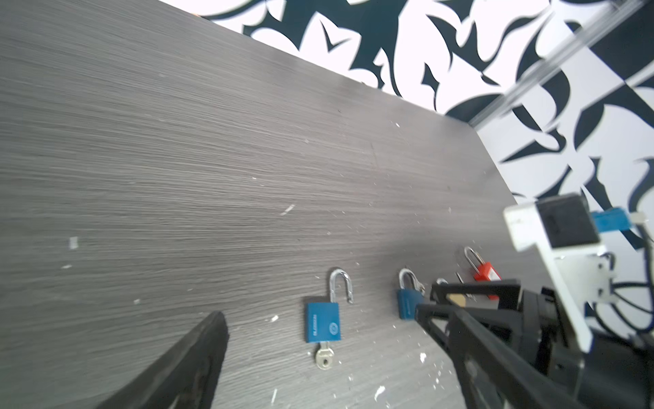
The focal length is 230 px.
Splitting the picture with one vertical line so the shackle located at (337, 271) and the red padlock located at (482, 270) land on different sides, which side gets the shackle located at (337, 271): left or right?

left

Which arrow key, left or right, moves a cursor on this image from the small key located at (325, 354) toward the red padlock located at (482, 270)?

right

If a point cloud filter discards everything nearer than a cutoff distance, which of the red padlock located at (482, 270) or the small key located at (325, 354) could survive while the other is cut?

the red padlock

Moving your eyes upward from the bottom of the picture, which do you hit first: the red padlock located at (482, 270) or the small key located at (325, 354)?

the small key

